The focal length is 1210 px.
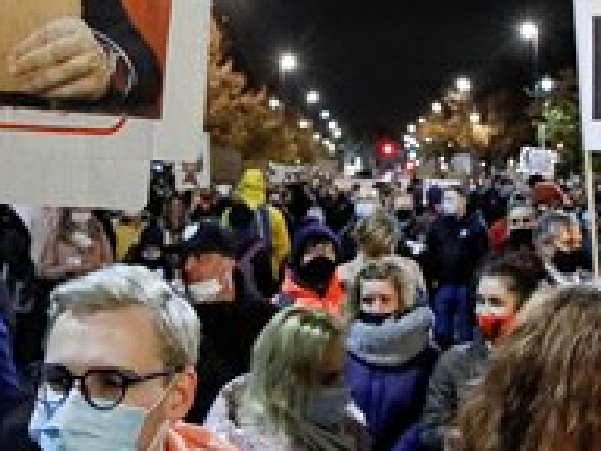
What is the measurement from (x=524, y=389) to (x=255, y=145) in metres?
67.9

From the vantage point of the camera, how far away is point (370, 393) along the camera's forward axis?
5.86m

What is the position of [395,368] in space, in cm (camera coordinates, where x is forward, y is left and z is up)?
(594, -47, -69)

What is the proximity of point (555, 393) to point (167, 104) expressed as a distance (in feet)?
3.45

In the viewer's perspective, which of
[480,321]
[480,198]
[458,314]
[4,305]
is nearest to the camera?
[480,321]

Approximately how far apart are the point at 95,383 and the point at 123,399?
0.23ft

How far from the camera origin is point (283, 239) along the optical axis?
1445cm

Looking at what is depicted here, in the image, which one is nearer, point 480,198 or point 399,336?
point 399,336

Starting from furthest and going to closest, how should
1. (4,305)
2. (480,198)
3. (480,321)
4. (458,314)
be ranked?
(480,198) > (458,314) > (4,305) > (480,321)

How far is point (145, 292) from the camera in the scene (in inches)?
110

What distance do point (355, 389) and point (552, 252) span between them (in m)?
3.30

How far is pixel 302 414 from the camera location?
4071 millimetres

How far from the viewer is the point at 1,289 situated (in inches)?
328

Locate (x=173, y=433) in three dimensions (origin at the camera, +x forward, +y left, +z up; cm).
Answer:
(291, 30, -49)

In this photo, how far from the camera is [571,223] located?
8.92 metres

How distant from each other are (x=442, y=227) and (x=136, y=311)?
10.3m

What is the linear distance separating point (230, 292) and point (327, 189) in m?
28.3

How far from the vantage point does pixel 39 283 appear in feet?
32.9

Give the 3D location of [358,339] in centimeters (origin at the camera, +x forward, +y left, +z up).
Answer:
(596, -29, -55)

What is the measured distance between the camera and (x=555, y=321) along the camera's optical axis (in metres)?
2.79

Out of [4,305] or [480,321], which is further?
[4,305]

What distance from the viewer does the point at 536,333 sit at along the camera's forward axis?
2.79 metres
